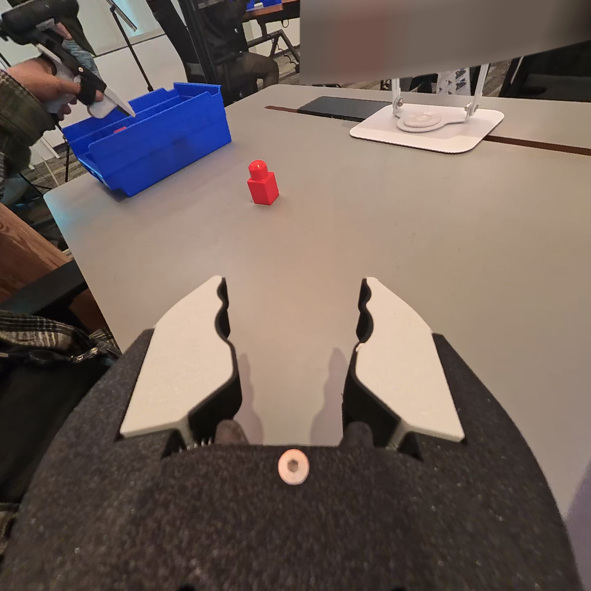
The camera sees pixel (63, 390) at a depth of 26.7 centimeters.
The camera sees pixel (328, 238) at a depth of 31.8 centimeters.
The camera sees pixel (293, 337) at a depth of 24.1 centimeters.
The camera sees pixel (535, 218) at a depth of 27.8 centimeters.
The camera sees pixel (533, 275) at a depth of 23.5 centimeters.
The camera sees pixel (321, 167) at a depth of 43.3 centimeters.
